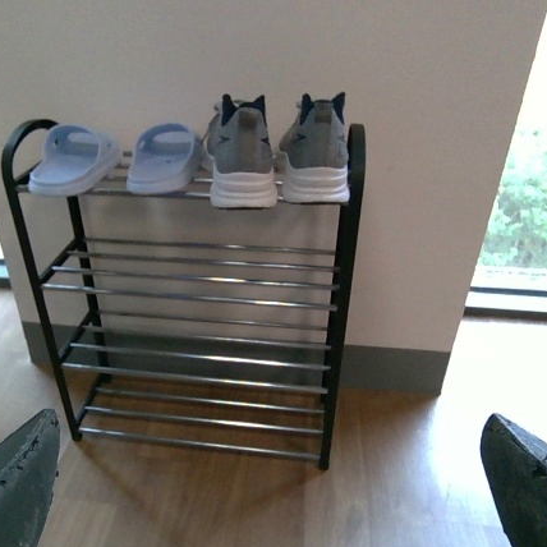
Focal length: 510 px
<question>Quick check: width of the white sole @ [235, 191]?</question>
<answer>approximately 4.1 centimeters</answer>
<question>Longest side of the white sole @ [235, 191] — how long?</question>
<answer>approximately 8.0 centimeters</answer>
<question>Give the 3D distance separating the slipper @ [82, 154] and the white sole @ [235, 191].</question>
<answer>approximately 26.5 centimeters</answer>
